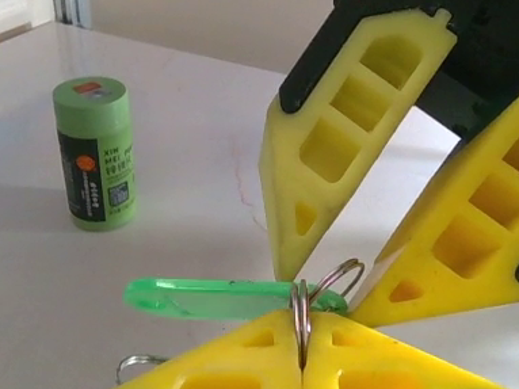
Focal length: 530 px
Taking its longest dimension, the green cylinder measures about 5 in.
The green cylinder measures 2 in across.
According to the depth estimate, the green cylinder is 14 in from the camera.
